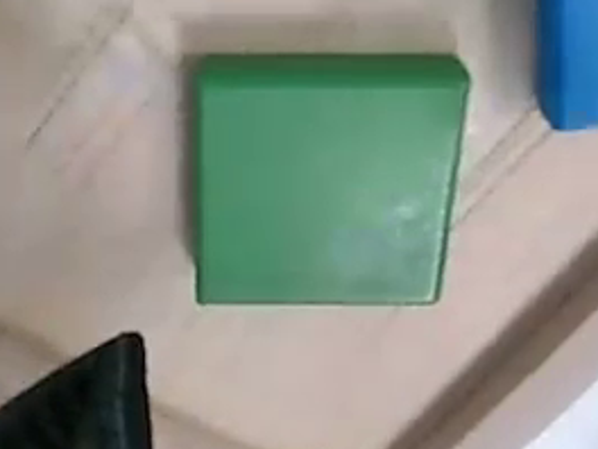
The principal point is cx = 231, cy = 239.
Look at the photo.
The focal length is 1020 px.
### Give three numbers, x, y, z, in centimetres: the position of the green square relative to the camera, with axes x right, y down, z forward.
(1.4, -0.9, 14.3)

